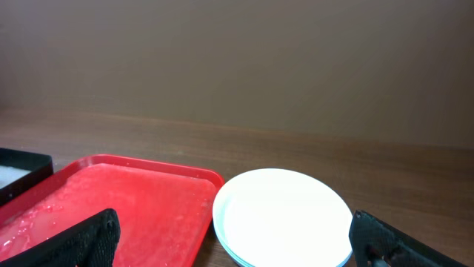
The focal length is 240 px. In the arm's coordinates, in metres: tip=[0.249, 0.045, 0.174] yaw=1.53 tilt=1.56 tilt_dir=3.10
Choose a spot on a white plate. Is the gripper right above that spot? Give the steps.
White plate: pixel (282, 215)
Spot straight below the gripper: below the image
Gap right in the image ≈ 0.070 m
Gap up in the image ≈ 0.194 m
Image right, in the arm's axes = (cos(yaw), sin(yaw)) = (cos(1.53), sin(1.53)) = (0.041, 0.999)
Image up, in the arm's axes = (-sin(yaw), cos(yaw)) = (-0.999, 0.041)
Move = gap right · image right + gap up · image up = 0.070 · (0.041, 0.999) + 0.194 · (-0.999, 0.041) = (-0.191, 0.078) m
New position = tip + move = (0.249, 0.045) + (-0.191, 0.078) = (0.058, 0.123) m
Length of the move = √((-0.191)² + 0.078²) = 0.206 m
Lined up (within 0.02 m)? 0.206 ≥ 0.02, so no
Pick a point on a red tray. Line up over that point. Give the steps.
Red tray: pixel (183, 189)
Spot straight below the gripper: below the image
Gap right in the image ≈ -0.085 m
Gap up in the image ≈ 0.249 m
Image right, in the arm's axes = (cos(yaw), sin(yaw)) = (cos(1.53), sin(1.53)) = (0.041, 0.999)
Image up, in the arm's axes = (-sin(yaw), cos(yaw)) = (-0.999, 0.041)
Move = gap right · image right + gap up · image up = -0.085 · (0.041, 0.999) + 0.249 · (-0.999, 0.041) = (-0.252, -0.075) m
New position = tip + move = (0.249, 0.045) + (-0.252, -0.075) = (-0.003, -0.030) m
Length of the move = √((-0.252)² + (-0.075)²) = 0.263 m
Lined up to begin with (within 0.02 m)? 0.263 ≥ 0.02, so no
